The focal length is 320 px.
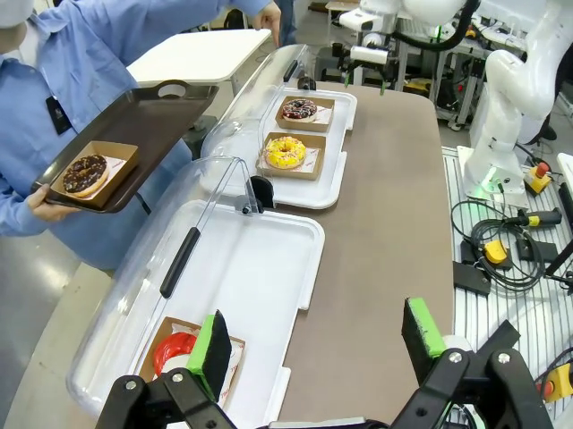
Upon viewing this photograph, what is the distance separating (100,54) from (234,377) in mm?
638

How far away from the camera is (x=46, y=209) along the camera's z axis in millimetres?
397

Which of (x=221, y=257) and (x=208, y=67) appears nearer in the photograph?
(x=221, y=257)

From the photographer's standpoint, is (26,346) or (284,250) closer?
(284,250)

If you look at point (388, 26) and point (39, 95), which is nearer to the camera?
point (39, 95)

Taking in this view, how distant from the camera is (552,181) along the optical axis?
0.852m

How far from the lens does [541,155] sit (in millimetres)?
2016

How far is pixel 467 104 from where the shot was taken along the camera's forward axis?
6.544ft

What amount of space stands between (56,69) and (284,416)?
694 millimetres

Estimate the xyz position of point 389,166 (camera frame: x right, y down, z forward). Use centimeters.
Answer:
(24.7, -12.1, 72.9)

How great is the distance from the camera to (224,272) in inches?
22.35

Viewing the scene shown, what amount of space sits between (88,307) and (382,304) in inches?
61.28

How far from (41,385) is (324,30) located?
404.3 cm

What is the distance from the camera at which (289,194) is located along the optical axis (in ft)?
2.193

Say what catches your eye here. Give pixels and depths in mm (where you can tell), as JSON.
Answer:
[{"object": "red donut", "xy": [175, 351]}, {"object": "stop button", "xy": [501, 255], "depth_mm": 675}]

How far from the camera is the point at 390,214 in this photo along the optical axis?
641 millimetres

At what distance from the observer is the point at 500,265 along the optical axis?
681 mm

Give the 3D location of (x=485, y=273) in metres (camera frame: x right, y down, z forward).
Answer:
(0.489, 0.134, 0.677)
